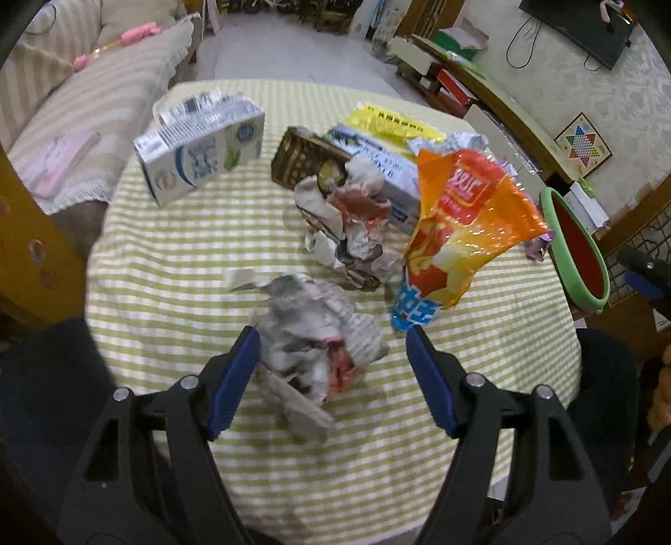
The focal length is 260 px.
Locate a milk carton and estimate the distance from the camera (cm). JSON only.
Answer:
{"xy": [197, 155], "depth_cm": 16.8}

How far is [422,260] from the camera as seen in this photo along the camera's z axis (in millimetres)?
161

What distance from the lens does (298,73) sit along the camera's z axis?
1.27 meters

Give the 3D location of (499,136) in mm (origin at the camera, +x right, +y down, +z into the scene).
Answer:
(877, -676, 1044)

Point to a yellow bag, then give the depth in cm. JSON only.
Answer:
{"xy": [394, 122], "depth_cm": 26.6}

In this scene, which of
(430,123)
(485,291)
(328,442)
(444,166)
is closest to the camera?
(328,442)

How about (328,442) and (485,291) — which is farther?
(485,291)

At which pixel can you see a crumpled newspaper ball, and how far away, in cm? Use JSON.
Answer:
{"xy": [315, 336], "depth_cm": 12.1}

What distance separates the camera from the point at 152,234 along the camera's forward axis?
0.540ft

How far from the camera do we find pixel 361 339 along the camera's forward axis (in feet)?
0.42

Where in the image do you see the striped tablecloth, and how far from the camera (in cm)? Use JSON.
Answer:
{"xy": [176, 268], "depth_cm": 15.9}

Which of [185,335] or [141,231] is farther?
[141,231]

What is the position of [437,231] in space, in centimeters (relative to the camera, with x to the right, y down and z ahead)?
(6.5, -2.1, 15.4)

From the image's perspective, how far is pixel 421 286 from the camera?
0.526 feet

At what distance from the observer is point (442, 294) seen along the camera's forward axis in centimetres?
15.8

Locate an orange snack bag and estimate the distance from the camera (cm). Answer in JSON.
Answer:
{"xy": [466, 227], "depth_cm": 14.3}

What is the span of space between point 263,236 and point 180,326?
3.55 inches

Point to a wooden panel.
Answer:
(25, 235)

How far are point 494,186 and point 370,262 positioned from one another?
9.4cm

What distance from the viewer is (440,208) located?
0.15 meters

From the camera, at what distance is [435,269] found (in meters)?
0.15

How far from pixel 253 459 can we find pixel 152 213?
19.6 cm

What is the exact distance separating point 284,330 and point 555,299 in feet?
1.14
